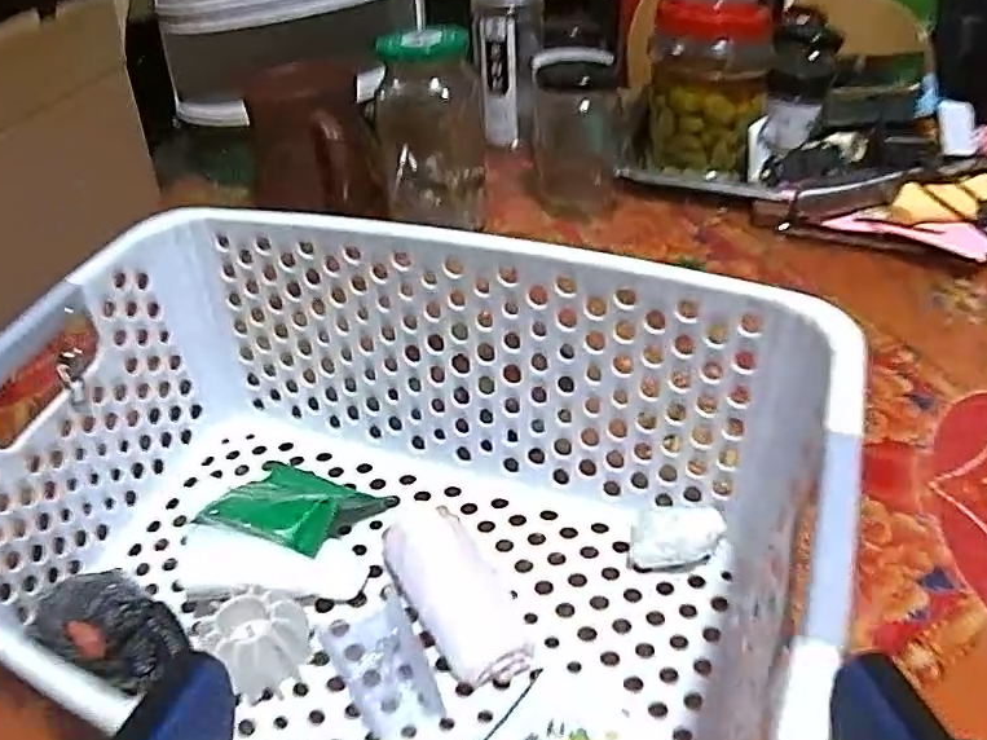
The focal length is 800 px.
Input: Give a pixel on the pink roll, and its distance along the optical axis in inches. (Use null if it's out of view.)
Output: x=458, y=598, 11.3 inches
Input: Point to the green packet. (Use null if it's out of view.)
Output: x=280, y=514
